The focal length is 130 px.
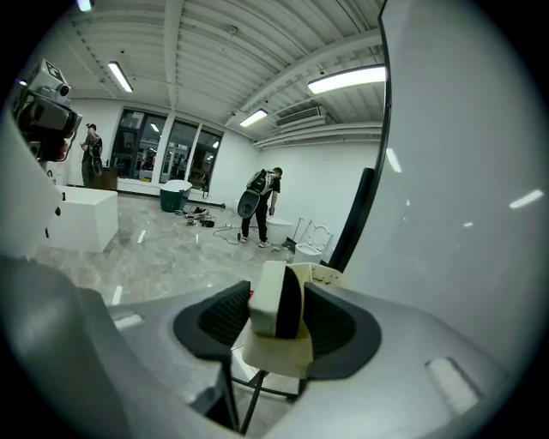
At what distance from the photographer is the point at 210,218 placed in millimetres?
2971

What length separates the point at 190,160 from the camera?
354.2 cm

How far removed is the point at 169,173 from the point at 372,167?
5350 mm

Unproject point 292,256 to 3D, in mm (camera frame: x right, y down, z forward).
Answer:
(322, 727, 2405)

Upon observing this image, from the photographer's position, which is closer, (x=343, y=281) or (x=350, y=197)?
(x=343, y=281)

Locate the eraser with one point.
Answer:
(274, 300)

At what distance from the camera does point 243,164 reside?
4438 mm

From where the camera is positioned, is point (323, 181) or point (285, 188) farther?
point (285, 188)

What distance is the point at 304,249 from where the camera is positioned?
1953mm

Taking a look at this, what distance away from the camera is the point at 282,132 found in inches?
118.43

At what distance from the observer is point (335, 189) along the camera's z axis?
7.842 feet

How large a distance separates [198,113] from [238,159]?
2029 mm

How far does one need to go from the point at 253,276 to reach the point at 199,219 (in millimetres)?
1975

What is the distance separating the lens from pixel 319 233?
2046 millimetres

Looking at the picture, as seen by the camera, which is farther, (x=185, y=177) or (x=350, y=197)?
(x=185, y=177)

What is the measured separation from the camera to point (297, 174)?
10.433 ft

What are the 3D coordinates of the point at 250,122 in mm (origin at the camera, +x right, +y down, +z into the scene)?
(-615, -2364, 2702)

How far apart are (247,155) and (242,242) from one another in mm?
3440
